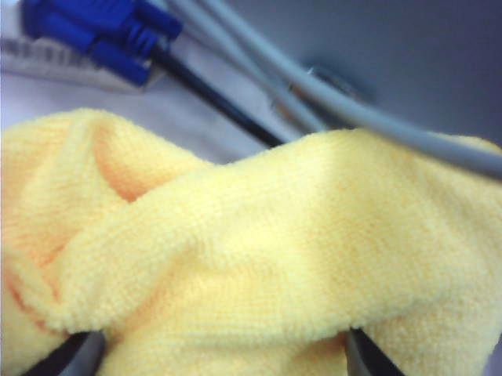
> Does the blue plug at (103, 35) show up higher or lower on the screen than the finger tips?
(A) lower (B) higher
B
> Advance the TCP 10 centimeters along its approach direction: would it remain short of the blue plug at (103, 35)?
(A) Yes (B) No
B
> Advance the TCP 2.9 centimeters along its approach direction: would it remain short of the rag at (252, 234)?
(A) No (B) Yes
A
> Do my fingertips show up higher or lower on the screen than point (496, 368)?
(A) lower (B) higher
B
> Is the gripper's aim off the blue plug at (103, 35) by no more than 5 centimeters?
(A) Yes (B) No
B
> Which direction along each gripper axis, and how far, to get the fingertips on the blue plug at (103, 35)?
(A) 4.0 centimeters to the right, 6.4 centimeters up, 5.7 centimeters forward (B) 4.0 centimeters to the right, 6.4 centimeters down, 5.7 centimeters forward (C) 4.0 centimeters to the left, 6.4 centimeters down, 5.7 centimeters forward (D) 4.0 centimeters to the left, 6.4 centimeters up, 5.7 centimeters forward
D
